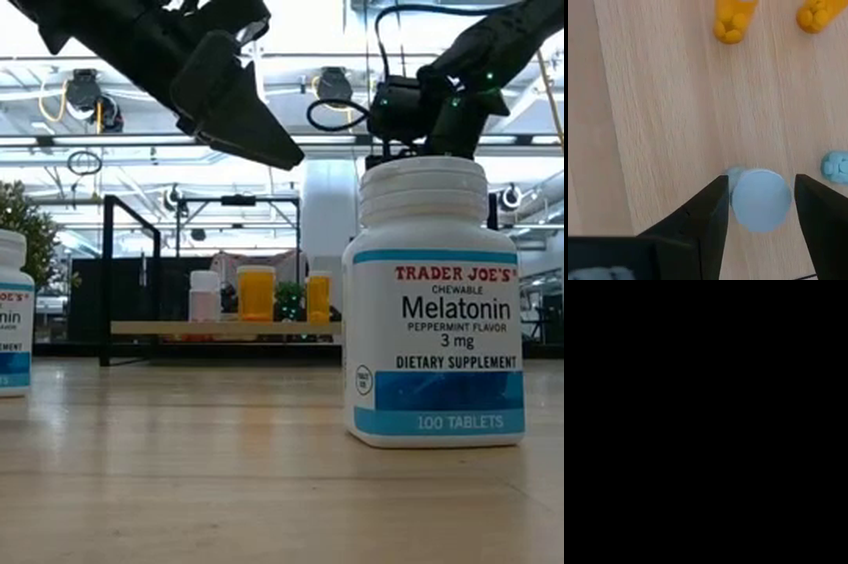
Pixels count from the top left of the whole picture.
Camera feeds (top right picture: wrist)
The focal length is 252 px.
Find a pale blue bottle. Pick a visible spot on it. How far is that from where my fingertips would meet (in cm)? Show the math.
Where the fingertips would meet: at (761, 183), depth ~ 10.9 cm
Pale blue bottle: at (759, 199), depth ~ 10.5 cm
Ahead = object depth - fingertip depth = 10.5 - 10.9 = -0.4 cm
Right of the fingertips ~ -0.1 cm
Down from the fingertips ~ 0.6 cm
Distance = sqrt(ahead**2 + right**2 + down**2) = sqrt((-0.4)**2 + (-0.1)**2 + 0.6**2) = 0.7 cm
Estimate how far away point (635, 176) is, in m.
0.159
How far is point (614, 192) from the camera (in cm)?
19.9
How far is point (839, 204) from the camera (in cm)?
7.5
